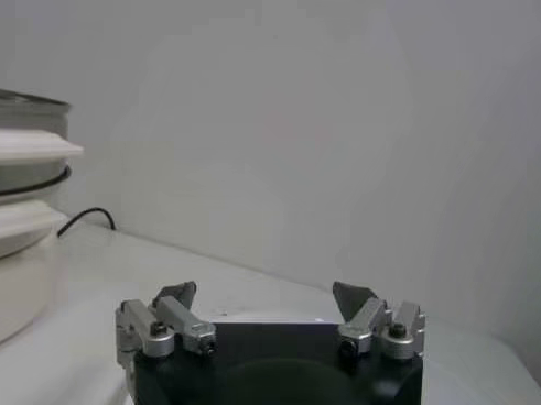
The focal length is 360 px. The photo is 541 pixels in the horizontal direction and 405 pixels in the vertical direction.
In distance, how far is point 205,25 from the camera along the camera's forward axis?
1.781 feet

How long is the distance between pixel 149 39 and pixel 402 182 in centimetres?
45.0

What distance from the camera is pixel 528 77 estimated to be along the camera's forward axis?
45.4 centimetres

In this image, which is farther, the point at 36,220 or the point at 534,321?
the point at 534,321

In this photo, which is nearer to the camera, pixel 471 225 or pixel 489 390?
pixel 489 390

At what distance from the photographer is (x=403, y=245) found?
528 millimetres

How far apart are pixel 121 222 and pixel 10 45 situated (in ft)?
1.29

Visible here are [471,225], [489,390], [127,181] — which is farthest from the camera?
[127,181]

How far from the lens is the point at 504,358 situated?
0.48 m

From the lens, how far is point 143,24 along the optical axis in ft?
1.86

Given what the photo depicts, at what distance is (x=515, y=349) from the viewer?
0.52 m

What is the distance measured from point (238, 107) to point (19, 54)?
0.45m

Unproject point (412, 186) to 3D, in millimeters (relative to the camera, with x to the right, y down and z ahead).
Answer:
(195, -22, 510)

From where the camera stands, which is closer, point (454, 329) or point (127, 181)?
point (454, 329)

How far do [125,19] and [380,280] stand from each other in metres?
0.58

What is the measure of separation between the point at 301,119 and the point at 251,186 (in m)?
0.13

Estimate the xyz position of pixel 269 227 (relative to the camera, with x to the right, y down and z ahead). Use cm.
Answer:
(-0.3, 3.9, 57.3)

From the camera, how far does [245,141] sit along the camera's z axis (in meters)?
0.56

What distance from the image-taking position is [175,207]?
1.995 feet

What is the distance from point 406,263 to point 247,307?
0.784 ft

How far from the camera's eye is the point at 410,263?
531mm

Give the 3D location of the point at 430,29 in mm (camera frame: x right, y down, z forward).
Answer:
(202, -221, 470)

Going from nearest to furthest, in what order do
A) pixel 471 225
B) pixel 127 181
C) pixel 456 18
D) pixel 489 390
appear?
pixel 489 390
pixel 456 18
pixel 471 225
pixel 127 181
